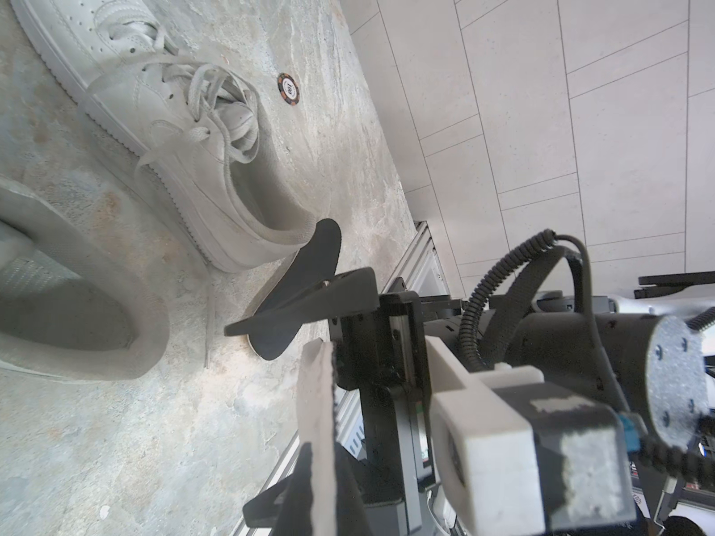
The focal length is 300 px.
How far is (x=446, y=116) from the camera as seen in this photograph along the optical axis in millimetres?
661

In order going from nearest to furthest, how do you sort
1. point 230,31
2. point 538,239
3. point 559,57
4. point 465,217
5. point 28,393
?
point 538,239 < point 28,393 < point 230,31 < point 559,57 < point 465,217

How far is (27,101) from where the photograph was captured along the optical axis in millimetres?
197

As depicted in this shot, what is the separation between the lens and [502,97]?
61.5cm

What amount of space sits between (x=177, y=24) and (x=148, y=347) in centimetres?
32.1

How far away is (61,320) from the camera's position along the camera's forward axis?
191 mm

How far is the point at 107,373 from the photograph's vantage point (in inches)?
5.72

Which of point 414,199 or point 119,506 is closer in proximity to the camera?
point 119,506

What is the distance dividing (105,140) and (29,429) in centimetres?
21.5

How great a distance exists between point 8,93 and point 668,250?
96.6 centimetres

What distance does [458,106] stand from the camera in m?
0.65

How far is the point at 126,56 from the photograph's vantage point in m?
0.20

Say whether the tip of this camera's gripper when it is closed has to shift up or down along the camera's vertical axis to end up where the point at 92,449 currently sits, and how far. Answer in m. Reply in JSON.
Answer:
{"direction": "down", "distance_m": 0.076}

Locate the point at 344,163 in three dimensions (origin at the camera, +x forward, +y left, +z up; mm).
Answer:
(527, 27, 168)

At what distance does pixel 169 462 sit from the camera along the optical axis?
24.5cm

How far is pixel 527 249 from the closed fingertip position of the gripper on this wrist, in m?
0.12

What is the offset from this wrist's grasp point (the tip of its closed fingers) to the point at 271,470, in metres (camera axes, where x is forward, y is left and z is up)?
(0.240, 0.090, -0.168)

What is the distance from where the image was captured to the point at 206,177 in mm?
218

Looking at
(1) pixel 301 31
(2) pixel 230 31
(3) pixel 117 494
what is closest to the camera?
(3) pixel 117 494

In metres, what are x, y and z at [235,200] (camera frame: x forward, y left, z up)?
(0.229, 0.098, 0.050)

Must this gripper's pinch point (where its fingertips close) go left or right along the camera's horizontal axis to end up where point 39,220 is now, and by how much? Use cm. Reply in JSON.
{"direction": "left", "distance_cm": 14.4}

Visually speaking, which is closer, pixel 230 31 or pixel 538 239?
pixel 538 239

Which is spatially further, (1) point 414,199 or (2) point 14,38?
(1) point 414,199

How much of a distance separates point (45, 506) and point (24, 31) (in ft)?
1.05

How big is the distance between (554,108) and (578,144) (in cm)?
7.7

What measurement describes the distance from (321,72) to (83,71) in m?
0.37

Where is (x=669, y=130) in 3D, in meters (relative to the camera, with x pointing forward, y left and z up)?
(0.570, -0.502, 0.208)
